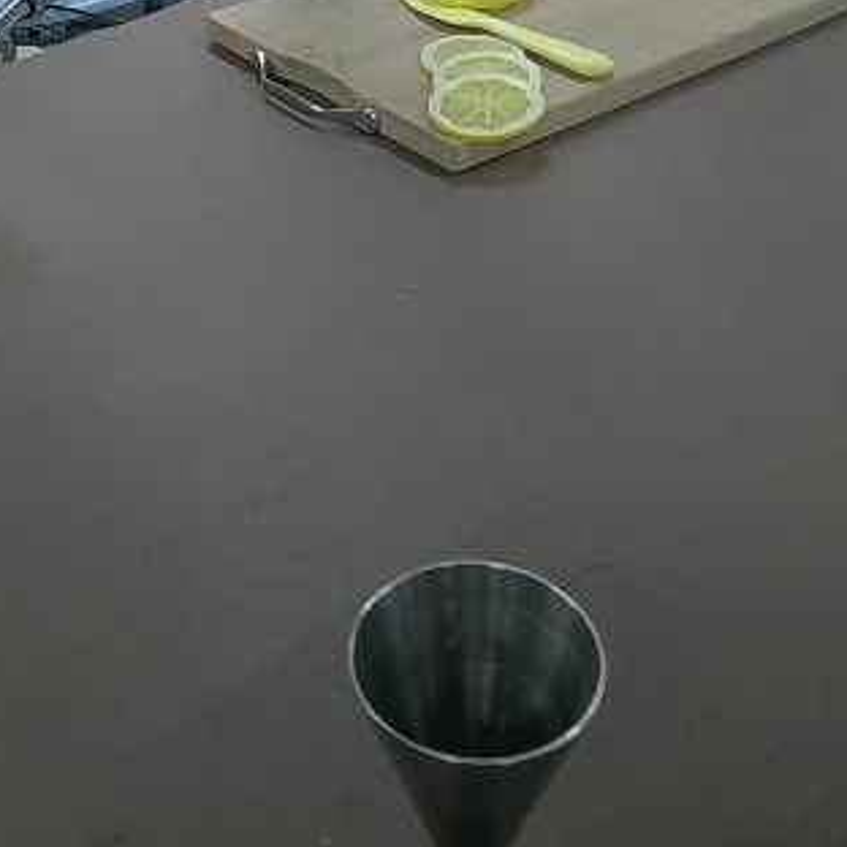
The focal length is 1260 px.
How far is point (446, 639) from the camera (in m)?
0.255
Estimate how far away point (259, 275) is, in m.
0.564
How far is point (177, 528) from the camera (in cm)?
43.3
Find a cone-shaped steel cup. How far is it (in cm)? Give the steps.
Position in the image: (479, 663)
Edges: (391, 758), (604, 669)
Span in the image = sqrt((604 - 391)^2 + (758 - 669)^2) = 231 px
Physical span ≈ 4.3 cm
Depth = focal length * physical span / span in the image = 1260 * 4.3 / 231 = 23.5 cm
